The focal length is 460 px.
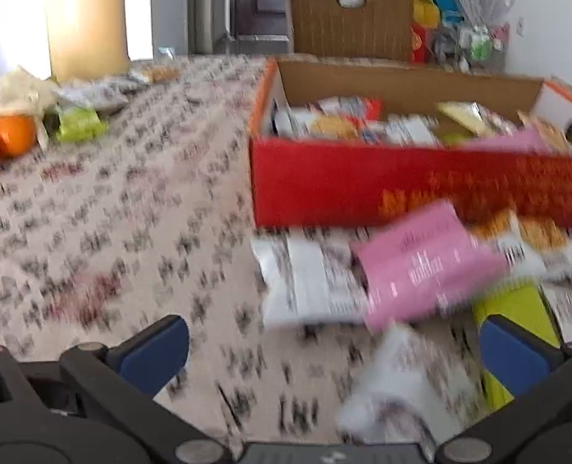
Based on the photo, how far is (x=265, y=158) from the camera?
11.24 inches

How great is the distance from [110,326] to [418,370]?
0.17 metres

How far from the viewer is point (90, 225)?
0.32m

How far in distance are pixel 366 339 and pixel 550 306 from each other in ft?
0.32

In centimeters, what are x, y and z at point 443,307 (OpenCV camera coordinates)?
(7.7, 3.8, 21.5)

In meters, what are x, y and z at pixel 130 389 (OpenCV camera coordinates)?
(-0.030, 0.030, 0.079)

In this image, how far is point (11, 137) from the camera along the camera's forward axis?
1.328 feet

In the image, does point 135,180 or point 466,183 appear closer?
point 466,183

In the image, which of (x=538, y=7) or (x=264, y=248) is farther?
(x=538, y=7)

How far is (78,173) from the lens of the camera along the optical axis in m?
0.39

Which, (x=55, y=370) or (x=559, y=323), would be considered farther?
(x=559, y=323)

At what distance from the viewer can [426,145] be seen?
275 millimetres

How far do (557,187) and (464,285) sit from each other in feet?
0.47

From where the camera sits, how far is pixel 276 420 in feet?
0.64

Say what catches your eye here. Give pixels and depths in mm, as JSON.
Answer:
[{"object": "cardboard box", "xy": [442, 182], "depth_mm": 290}]

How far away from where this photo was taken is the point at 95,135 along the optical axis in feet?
1.50

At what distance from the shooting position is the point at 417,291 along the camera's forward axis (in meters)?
0.22

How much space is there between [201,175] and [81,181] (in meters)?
0.11
